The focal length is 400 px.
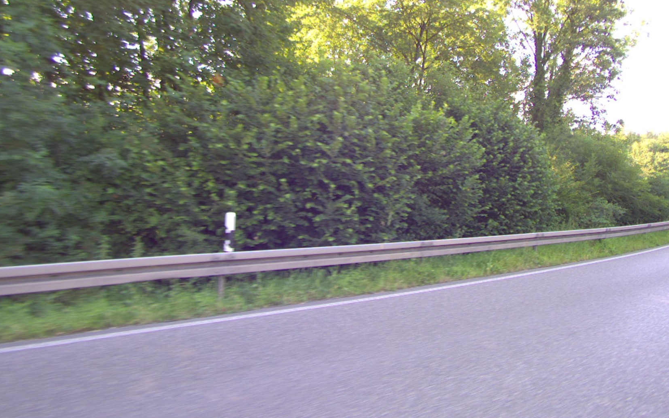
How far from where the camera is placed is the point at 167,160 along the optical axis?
7.60 metres

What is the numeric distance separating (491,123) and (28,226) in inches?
451

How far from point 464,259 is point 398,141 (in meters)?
3.55

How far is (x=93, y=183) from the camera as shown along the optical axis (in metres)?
7.04

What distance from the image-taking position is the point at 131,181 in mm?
7356

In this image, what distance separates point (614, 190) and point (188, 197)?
19594 mm

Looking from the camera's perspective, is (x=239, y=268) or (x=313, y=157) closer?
(x=239, y=268)

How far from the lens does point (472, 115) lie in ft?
41.1

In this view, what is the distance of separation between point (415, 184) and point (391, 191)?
74.4 inches

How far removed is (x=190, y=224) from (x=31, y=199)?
90.1 inches

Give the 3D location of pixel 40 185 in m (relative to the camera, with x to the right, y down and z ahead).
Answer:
(-4.16, -0.32, 5.71)

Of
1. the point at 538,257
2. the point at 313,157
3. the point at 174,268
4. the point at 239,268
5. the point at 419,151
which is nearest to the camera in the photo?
the point at 174,268

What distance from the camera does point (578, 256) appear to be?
34.5ft

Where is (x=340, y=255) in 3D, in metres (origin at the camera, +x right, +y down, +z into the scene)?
(0.10, 0.76, 6.78)

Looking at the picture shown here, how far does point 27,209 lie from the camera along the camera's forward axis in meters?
5.68

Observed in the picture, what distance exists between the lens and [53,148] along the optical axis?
7592 millimetres

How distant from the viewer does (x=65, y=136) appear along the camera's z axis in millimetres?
6660

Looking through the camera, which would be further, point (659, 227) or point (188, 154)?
point (659, 227)

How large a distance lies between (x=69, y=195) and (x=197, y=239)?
2.00m

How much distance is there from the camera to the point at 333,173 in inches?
323

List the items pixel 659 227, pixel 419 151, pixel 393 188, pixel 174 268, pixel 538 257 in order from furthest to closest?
pixel 659 227 > pixel 419 151 > pixel 538 257 > pixel 393 188 > pixel 174 268

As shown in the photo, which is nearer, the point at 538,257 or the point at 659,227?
the point at 538,257

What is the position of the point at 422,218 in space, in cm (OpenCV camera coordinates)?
(227, 24, 1030)
